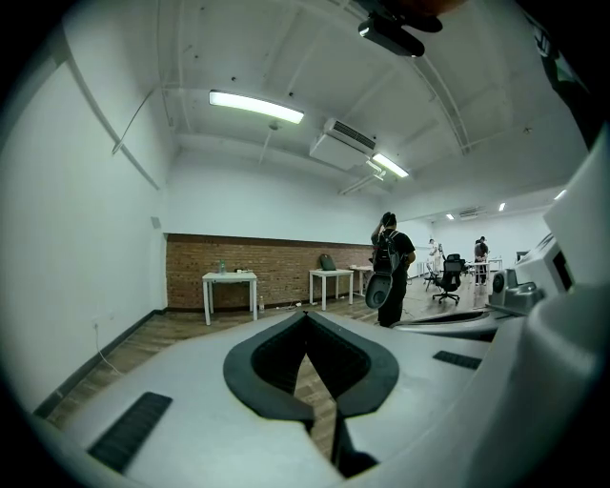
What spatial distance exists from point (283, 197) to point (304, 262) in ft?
4.889

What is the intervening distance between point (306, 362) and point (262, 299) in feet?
5.342

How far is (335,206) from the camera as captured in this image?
359.6 centimetres

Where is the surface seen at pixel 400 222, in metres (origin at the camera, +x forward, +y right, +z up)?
(4.265, 3.208, 0.670)

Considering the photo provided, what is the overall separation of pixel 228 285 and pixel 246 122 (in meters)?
2.920

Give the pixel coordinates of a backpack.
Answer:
(390,268)

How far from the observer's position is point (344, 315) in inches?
96.26

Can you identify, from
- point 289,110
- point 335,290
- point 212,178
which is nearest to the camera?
point 289,110

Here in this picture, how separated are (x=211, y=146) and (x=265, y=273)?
2722 millimetres

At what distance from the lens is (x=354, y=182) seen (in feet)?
12.144

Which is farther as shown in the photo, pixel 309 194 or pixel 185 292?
pixel 309 194

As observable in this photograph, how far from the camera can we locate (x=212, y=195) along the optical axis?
2.313 metres

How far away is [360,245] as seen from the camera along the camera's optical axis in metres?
4.099

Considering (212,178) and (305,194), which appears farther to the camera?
(305,194)

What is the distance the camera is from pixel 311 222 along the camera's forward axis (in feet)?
10.588

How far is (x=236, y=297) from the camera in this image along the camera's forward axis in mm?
2494

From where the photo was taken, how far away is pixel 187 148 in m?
2.060

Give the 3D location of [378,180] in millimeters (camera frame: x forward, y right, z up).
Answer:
(3797, 2198, 1834)
